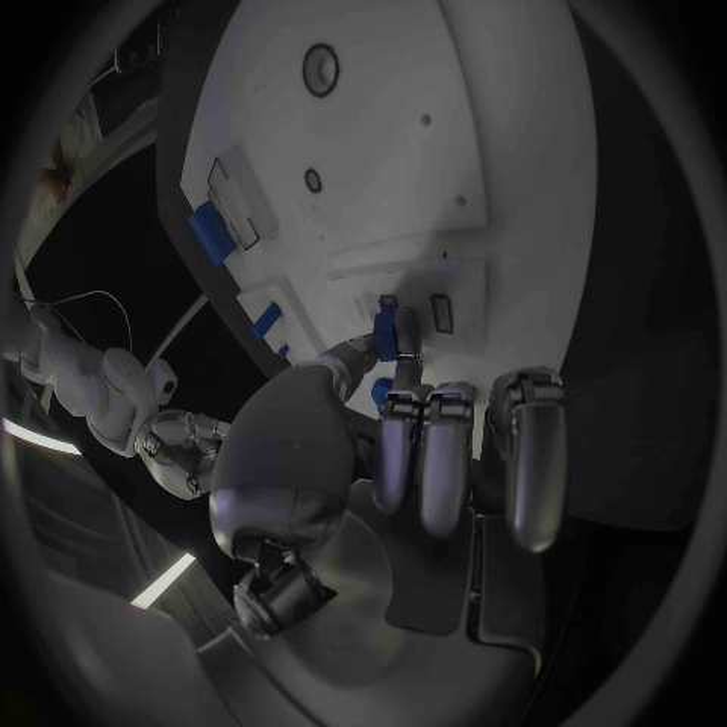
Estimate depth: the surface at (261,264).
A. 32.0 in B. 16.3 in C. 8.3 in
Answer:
C.
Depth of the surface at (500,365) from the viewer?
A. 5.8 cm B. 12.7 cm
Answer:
B.
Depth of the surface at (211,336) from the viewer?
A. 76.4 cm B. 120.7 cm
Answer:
B.
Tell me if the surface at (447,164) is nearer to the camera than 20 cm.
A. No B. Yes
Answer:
B.
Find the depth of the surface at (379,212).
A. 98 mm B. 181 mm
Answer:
A.
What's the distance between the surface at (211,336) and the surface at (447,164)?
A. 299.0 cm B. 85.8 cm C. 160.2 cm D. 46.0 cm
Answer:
C.
